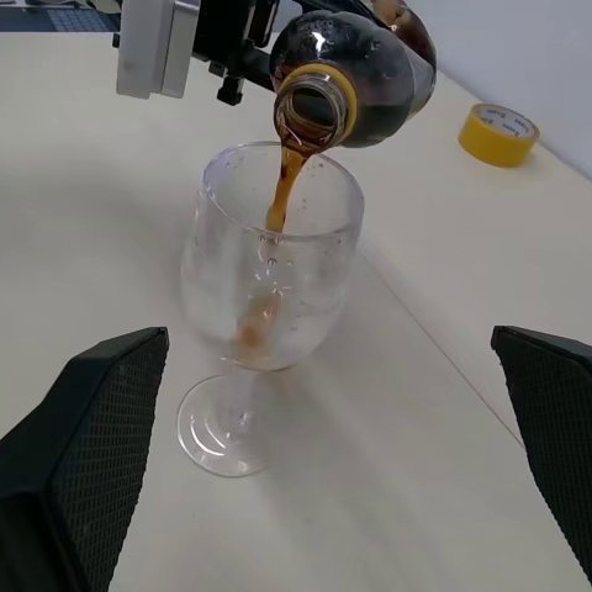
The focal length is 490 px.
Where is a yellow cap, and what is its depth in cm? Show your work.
Pixel: (497, 135)
Endpoints: (466, 120), (528, 150)
Span in the image = √((528 − 466)² + (150 − 120)²) = 69 px
Physical span ≈ 8.1 cm
Depth = focal length × physical span ÷ span in the image = 490 × 8.1 ÷ 69 = 57.5 cm
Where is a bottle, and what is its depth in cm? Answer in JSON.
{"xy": [352, 74], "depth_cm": 16.8}
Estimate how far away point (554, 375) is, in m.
0.081
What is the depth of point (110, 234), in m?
0.377
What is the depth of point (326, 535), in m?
0.262
